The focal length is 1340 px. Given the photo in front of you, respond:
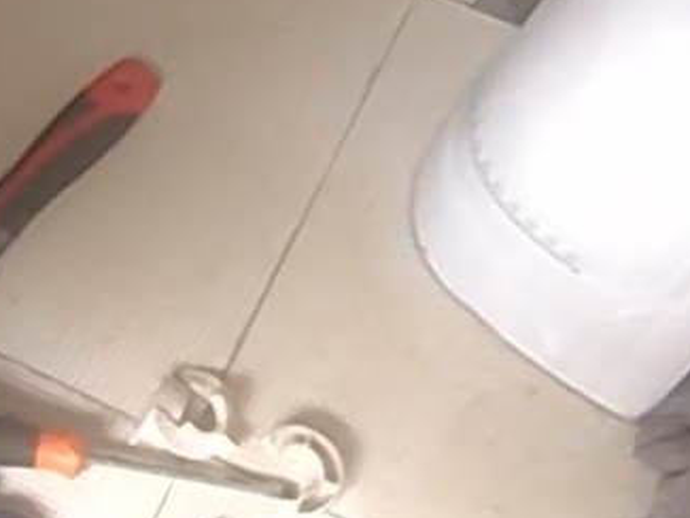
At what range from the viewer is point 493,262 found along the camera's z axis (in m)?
0.658

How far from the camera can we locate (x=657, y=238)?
22.55 inches

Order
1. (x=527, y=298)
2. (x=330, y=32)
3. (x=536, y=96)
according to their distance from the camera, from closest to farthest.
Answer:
(x=536, y=96), (x=527, y=298), (x=330, y=32)

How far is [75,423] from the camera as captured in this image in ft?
2.019

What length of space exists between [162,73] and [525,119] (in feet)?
0.676

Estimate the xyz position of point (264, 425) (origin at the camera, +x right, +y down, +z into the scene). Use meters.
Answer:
(-0.038, 0.079, 0.634)

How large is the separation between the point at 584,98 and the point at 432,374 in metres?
0.163

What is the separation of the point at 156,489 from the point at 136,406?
0.042 meters

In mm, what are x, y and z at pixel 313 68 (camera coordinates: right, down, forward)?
(-18, -99, 722)

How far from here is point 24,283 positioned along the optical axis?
64.3cm

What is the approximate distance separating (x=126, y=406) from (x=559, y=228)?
212 mm

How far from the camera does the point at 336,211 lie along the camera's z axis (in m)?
0.690

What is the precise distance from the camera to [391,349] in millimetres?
663

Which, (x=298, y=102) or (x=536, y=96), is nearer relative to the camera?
(x=536, y=96)

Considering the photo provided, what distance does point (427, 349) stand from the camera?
2.190 feet

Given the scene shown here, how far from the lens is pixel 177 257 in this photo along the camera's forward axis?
0.661 meters

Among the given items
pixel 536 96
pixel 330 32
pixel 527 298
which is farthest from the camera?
pixel 330 32

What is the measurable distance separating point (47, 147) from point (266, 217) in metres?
0.115

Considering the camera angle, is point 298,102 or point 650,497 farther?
point 298,102

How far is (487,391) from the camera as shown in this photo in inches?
26.04

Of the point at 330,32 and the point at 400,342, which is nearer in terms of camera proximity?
the point at 400,342

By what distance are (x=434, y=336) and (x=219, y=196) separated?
0.420 feet

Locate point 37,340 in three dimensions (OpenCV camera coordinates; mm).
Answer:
(-147, 39, 631)
